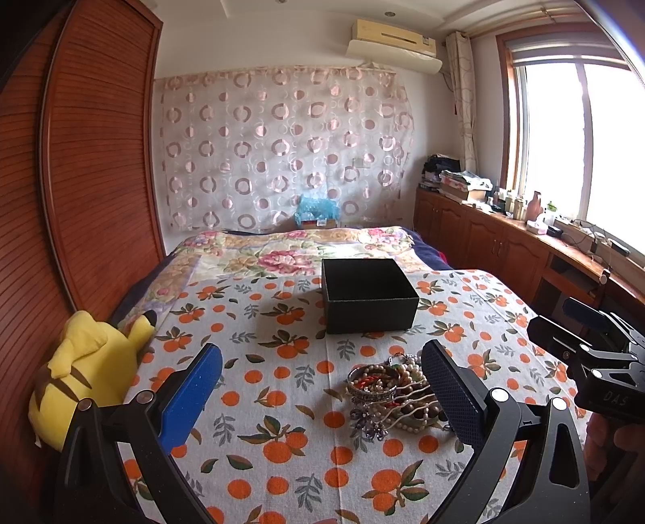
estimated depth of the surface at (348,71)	63 inches
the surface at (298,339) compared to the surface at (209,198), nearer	the surface at (298,339)
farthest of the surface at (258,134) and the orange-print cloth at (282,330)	the surface at (258,134)
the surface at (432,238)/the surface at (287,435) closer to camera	the surface at (287,435)
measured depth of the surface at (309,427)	8 inches
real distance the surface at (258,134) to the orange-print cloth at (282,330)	77 inches
